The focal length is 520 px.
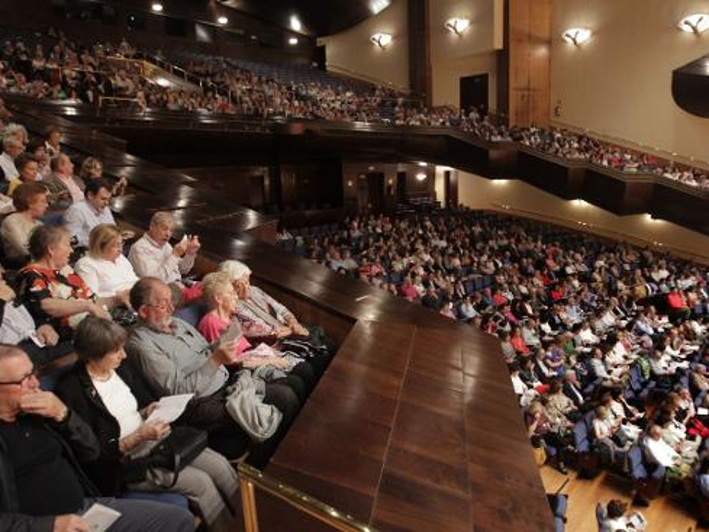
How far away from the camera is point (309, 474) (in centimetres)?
130

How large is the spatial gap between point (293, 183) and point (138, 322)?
10.5m

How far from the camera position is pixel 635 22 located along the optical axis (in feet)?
34.8

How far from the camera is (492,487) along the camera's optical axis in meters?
1.43

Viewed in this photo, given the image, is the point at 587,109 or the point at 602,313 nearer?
the point at 602,313

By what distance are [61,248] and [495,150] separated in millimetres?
9264

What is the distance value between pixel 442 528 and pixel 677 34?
11724 millimetres

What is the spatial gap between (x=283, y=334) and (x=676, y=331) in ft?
18.0

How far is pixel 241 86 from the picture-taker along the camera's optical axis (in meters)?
10.8

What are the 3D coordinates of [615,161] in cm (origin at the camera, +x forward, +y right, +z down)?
(979, 494, -198)

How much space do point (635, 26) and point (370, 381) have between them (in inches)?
463

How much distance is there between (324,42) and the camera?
17.0 metres

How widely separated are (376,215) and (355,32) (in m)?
6.69

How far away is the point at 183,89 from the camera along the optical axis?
9957 mm

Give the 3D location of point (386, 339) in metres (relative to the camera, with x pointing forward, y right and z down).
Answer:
(2.12, 0.13, 0.30)

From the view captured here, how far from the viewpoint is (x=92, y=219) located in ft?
9.13

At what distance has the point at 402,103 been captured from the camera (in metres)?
12.6

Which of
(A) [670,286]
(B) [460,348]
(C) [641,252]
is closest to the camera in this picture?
(B) [460,348]

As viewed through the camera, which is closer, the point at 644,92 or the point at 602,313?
the point at 602,313

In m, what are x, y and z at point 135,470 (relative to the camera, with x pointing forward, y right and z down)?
(1.35, -0.56, 0.52)

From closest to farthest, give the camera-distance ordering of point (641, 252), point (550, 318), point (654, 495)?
point (654, 495) → point (550, 318) → point (641, 252)

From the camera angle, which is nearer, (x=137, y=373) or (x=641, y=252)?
(x=137, y=373)

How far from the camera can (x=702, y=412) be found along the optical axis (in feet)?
14.9
